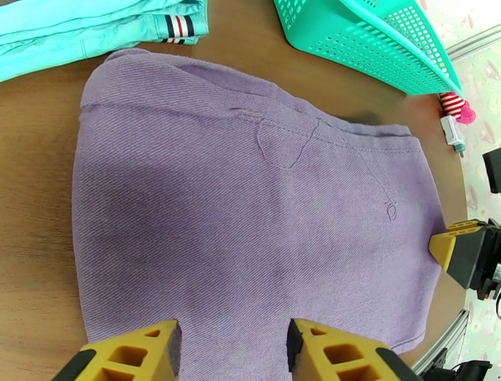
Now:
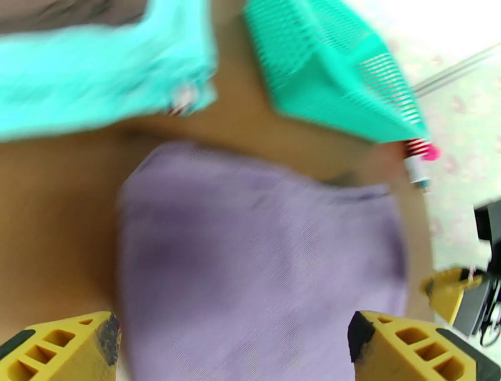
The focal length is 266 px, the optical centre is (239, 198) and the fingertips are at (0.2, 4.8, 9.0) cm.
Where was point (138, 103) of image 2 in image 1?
[130, 35]
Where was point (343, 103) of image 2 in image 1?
[359, 33]
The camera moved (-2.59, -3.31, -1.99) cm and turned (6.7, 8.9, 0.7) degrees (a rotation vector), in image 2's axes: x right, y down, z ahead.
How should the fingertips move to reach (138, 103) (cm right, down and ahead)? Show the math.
Same point in image 1: (130, 35)
Lens distortion: too large to triangulate
Depth ≈ 16.3 cm
Right of the camera ≈ -7.0 cm
Down from the camera ≈ -6.5 cm
Offset = (right, down, depth) − fingertips = (-7.0, -6.5, 16.3) − (0.2, 4.8, 9.0) = (-7.2, -11.3, 7.3) cm
Would closing now pinch that exact spot? no
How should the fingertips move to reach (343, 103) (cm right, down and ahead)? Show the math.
Same point in image 1: (359, 33)
Lens distortion: too large to triangulate
Depth ≈ 23.2 cm
Right of the camera ≈ 10.2 cm
Down from the camera ≈ -9.3 cm
Offset = (right, down, depth) − fingertips = (10.2, -9.3, 23.2) − (0.2, 4.8, 9.0) = (10.0, -14.1, 14.2) cm
Would closing now pinch that exact spot? no
